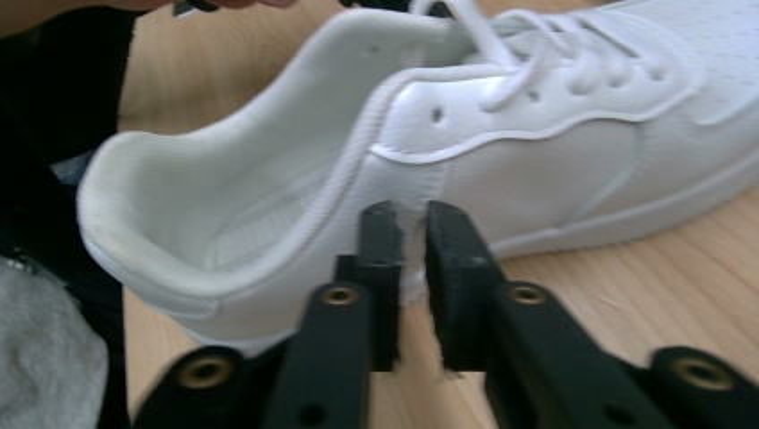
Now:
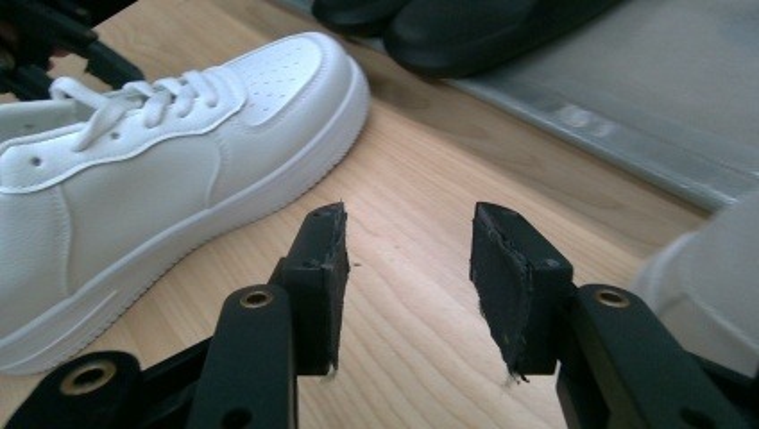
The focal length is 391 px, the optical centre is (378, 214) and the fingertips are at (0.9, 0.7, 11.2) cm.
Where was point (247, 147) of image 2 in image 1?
[674, 156]
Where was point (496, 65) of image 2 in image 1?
out of view
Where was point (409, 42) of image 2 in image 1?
out of view
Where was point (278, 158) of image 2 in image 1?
[692, 180]
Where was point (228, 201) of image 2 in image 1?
[588, 224]
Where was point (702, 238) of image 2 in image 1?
out of view
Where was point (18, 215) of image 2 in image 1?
[377, 193]
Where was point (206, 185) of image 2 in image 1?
[588, 198]
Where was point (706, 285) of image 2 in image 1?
out of view
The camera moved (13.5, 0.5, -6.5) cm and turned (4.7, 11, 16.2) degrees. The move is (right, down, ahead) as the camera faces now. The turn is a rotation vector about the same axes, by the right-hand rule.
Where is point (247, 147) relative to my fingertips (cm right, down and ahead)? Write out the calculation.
Match in image 1: (674, 156)
Lens distortion: small
Without the rotation = (674, 156) rotated by (-4.7, -11, -16.2) degrees = (548, 132)
Parallax in x = 548 - 247 = 301 px
Pixels from centre = 548 - 378 = 170 px
Depth = (focal length * move right - pixels from centre * move ahead) / parallax = (391 * 13.5 - 170 * (-6.5)) / 301 = (5278.5 - (-1105)) / 301 = 6383.5 / 301 = 21.2 cm
Right of the camera = (x - centre x) * depth / focal length = (247 - 378) * 21.2 / 391 = -7.1 cm
Down from the camera = (y - centre y) * depth / focal length = (147 - 214) * 21.2 / 391 = -3.6 cm
From the fingertips = (right, down, depth) - fingertips = (-7.1, -3.6, 21.2) - (0.9, 0.7, 11.2) = (-8.0, -4.3, 10.0) cm
Between the fingers? no
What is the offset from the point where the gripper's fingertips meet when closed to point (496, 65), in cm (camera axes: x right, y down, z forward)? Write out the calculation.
Match in image 1: out of view, so can't triangulate
Estimated depth: about 26.4 cm
Right of the camera = (x - centre x) * depth / focal length = (496 - 378) * 26.4 / 391 = 8.0 cm
Down from the camera = (y - centre y) * depth / focal length = (65 - 214) * 26.4 / 391 = -10.1 cm
From the fingertips = (right, down, depth) - fingertips = (8.0, -10.1, 26.4) - (0.9, 0.7, 11.2) = (7.1, -10.8, 15.2) cm
Between the fingers? no
